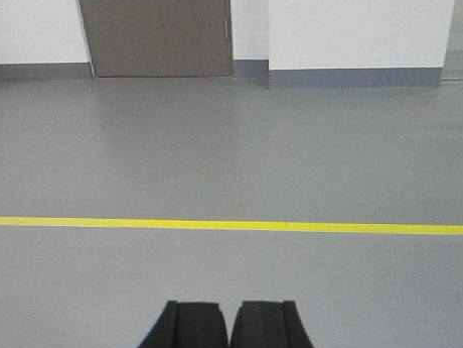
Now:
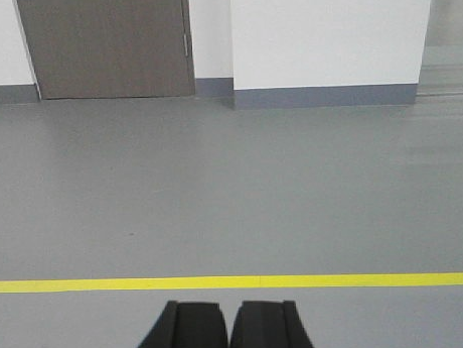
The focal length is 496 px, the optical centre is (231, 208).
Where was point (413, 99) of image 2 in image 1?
[438, 82]
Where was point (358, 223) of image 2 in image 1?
[376, 184]
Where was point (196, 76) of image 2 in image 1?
[235, 58]
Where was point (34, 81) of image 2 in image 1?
[89, 60]
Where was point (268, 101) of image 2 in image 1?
[300, 81]
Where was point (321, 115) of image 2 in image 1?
[350, 95]
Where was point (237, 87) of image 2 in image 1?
[271, 67]
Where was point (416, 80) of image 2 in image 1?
[441, 64]
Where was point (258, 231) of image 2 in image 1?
[286, 188]
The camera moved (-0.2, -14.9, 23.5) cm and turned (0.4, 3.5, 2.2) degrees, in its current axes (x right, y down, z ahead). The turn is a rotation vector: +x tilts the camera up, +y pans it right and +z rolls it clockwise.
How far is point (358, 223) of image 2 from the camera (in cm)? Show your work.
In image 1: (376, 184)
Lens distortion: small
Without the rotation = (376, 184) rotated by (-0.4, -3.5, -2.2) degrees = (343, 183)
Disparity in y = 183 − 223 = -40 px
Pixels from centre = 183 − 208 = -25 px
Depth = (focal length × move down − pixels from centre × move ahead) / disparity = (496 × (-14.9) − (-25) × 23.5) / (-40) = (-7390.4 − (-587.5)) / (-40) = -6802.9 / (-40) = 170.1 cm
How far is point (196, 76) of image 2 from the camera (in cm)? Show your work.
In image 1: (235, 58)
Lens distortion: small
Without the rotation = (235, 58) rotated by (-0.4, -3.5, -2.2) degrees = (199, 62)
Disparity in y = 62 − 76 = -14 px
Pixels from centre = 62 − 208 = -146 px
Depth = (focal length × move down − pixels from centre × move ahead) / disparity = (496 × (-14.9) − (-146) × 23.5) / (-14) = (-7390.4 − (-3431)) / (-14) = -3959.4 / (-14) = 282.8 cm
